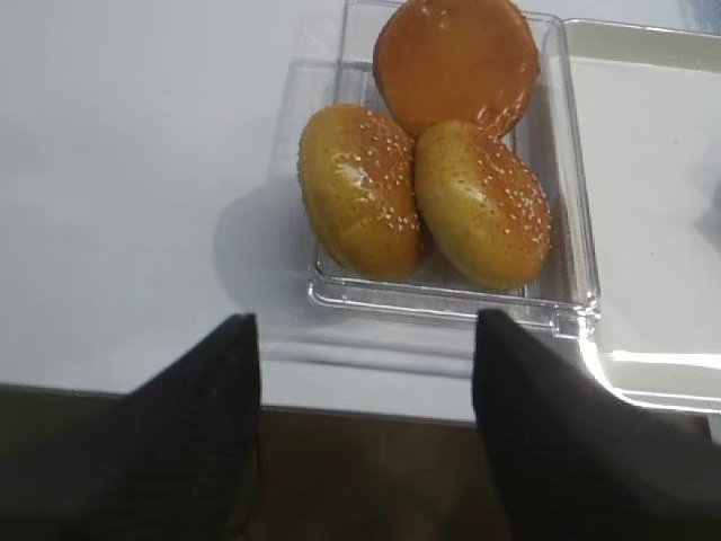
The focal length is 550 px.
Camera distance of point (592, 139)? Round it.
About 36 centimeters.

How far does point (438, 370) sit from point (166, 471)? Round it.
Around 23 centimeters.

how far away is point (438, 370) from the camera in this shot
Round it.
It's about 29 centimeters away.

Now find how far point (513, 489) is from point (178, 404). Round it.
The distance is about 6 centimeters.

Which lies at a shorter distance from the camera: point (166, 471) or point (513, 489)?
Pretty sure it's point (166, 471).

